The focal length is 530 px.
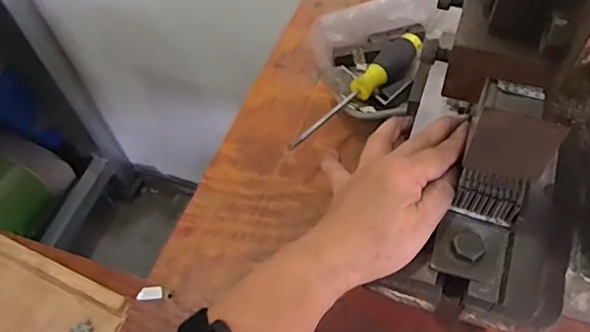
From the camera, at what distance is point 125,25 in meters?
1.006

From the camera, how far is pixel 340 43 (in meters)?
0.537

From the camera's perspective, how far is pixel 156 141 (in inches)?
50.62

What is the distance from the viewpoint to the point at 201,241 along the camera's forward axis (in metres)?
0.457

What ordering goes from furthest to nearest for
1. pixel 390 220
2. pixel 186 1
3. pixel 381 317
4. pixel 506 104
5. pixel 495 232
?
pixel 186 1 > pixel 381 317 > pixel 495 232 > pixel 390 220 > pixel 506 104

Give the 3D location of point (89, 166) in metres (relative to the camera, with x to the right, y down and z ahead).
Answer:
(-0.463, 0.002, 1.208)

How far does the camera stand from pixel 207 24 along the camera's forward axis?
102.6 cm

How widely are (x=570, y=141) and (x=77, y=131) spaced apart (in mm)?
1051

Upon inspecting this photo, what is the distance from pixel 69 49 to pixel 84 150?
0.888 ft

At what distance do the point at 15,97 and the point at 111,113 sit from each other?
0.620ft

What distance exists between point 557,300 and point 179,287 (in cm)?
28.5

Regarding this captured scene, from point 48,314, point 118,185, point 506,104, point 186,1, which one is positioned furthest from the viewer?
point 118,185

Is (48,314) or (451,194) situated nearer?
(451,194)

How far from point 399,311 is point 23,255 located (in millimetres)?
330

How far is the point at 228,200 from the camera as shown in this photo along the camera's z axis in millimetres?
474

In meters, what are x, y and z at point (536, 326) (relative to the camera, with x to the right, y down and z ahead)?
(0.154, 0.102, 0.325)

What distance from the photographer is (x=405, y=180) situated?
31.1 centimetres

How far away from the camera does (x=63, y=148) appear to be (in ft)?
3.982

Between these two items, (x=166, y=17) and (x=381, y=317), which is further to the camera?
(x=166, y=17)

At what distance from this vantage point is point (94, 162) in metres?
1.210

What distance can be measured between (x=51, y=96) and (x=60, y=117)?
0.189 ft

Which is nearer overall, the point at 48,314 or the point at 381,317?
the point at 381,317

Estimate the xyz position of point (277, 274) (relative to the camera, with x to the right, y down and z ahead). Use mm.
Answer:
(-10, 63, 305)
